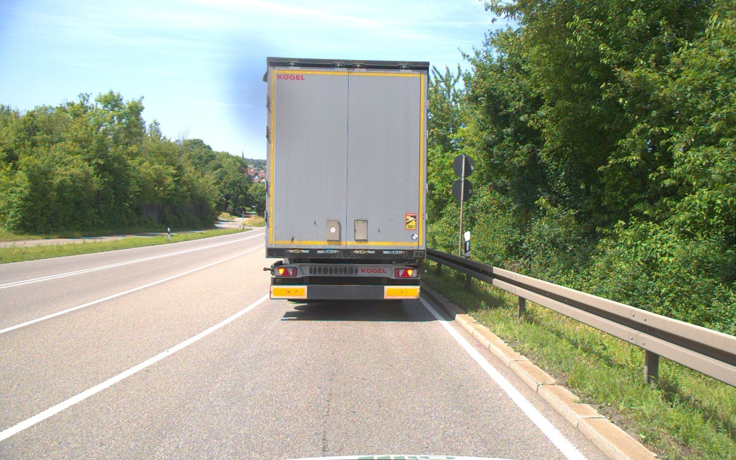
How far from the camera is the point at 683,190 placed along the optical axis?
413 inches

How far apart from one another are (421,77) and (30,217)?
4075cm

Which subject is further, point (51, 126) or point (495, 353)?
point (51, 126)

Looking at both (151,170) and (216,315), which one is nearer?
(216,315)

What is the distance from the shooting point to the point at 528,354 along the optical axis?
6.95 m

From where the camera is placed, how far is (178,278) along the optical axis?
1662 cm

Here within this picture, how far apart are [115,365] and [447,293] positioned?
7490 millimetres

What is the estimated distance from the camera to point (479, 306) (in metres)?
10.9

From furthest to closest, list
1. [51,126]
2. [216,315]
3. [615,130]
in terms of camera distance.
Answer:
[51,126] → [615,130] → [216,315]

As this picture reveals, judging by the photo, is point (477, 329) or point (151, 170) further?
point (151, 170)

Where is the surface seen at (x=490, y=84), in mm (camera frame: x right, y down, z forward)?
(3100, -3605, 16499)

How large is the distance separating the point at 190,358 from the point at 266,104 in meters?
4.09

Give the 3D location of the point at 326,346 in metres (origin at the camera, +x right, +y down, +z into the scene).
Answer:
(-0.61, 1.45, 7.83)

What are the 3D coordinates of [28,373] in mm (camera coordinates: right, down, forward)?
(-3465, 1409, 6218)

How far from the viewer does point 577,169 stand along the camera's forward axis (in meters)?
15.3

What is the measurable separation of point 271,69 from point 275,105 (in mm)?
540

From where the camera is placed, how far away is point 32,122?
7208 cm

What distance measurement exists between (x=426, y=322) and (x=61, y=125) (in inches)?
3017

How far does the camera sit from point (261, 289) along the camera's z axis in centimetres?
1418

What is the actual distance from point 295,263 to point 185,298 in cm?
235

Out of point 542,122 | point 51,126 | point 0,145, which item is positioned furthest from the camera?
point 51,126

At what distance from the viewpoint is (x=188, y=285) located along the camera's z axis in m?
14.7

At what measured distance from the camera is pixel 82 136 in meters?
53.4
